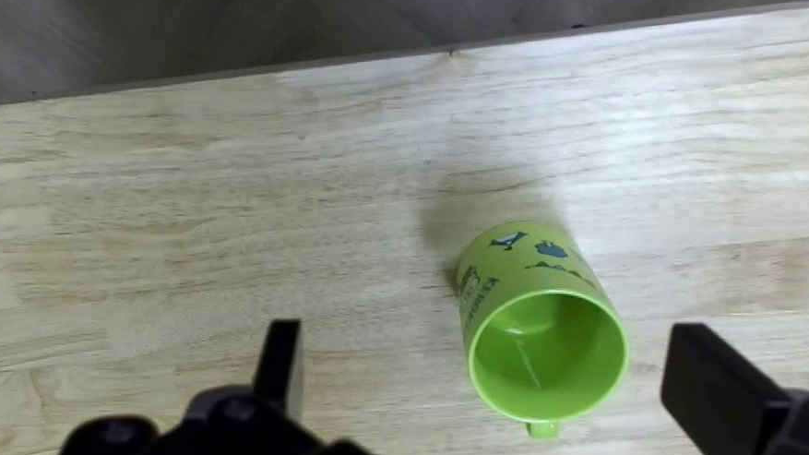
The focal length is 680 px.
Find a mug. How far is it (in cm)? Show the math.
Position in the image: (545, 343)
Opposite edges: (477, 235), (583, 413)
Apparent span = √((583 - 477)² + (413 - 235)²) = 207 px
Real span ≈ 12.2 cm
Distance from the camera = focal length × real span / apparent span = 680 × 12.2 / 207 = 40.1 cm
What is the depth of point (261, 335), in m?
0.476
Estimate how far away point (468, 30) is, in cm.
103.5
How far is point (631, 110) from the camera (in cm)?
39.5
